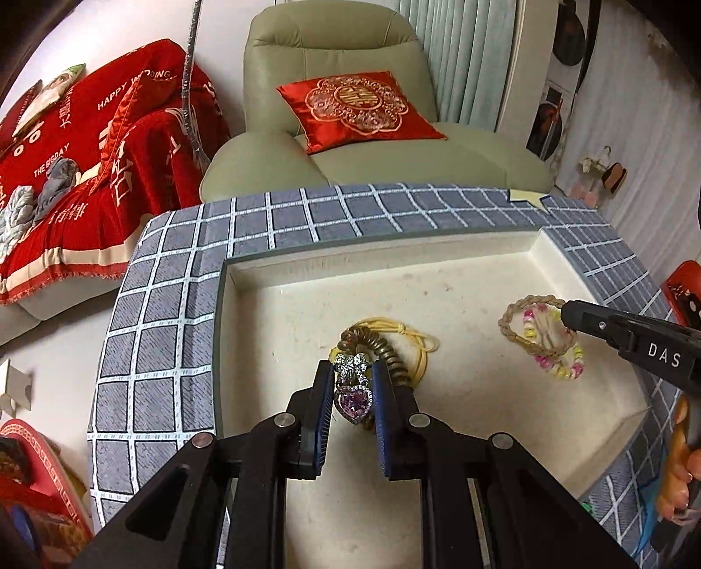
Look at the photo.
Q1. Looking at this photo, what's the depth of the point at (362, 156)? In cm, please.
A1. 57.5

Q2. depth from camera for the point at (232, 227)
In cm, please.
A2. 24.3

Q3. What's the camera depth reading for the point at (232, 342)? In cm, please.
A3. 15.0

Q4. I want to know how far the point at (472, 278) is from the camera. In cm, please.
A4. 20.9

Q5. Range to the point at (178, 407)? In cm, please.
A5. 13.3

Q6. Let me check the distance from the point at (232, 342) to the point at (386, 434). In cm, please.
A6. 11.3

